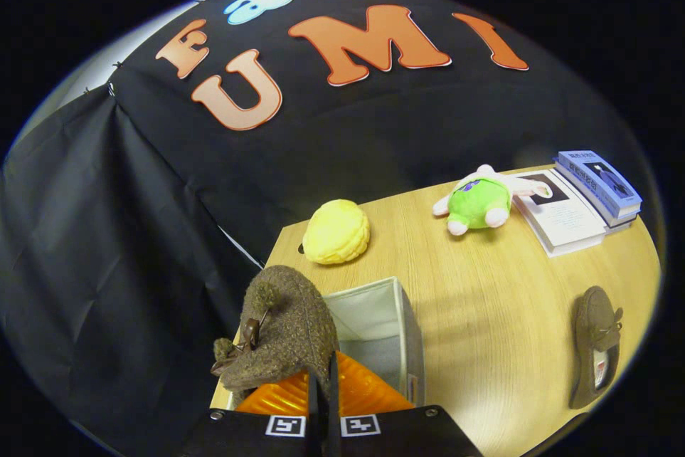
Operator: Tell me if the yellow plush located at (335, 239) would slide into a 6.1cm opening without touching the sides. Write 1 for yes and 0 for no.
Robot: 0
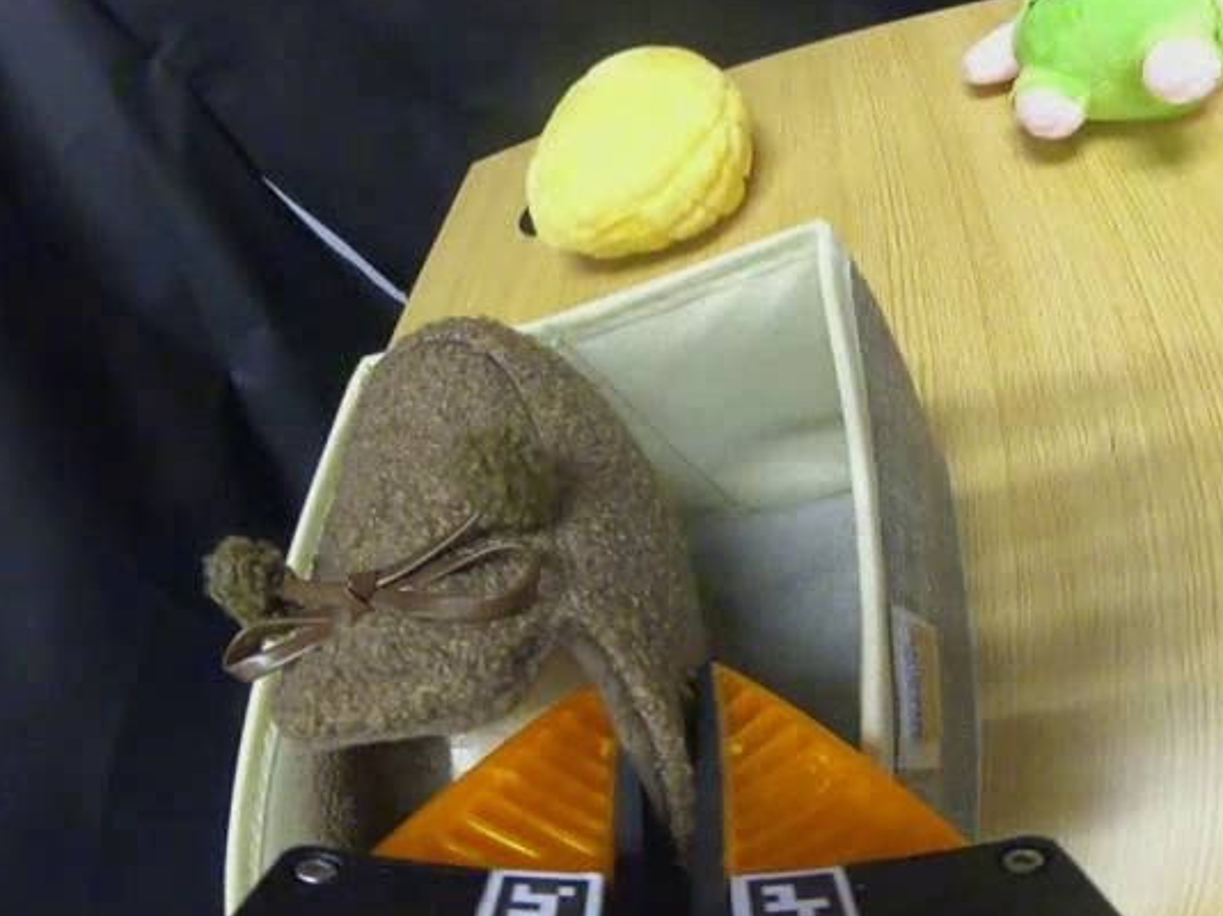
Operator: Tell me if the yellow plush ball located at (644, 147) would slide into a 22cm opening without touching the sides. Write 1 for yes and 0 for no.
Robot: 1
